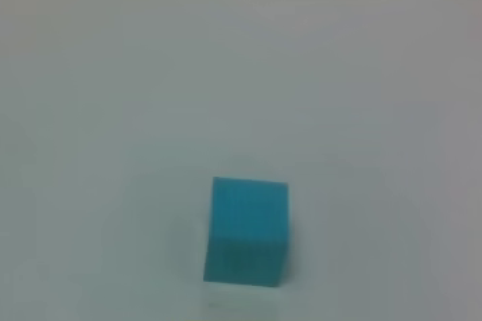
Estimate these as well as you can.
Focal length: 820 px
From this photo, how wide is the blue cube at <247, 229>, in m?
approx. 0.039 m
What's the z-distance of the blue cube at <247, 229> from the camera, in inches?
approx. 16.0 in
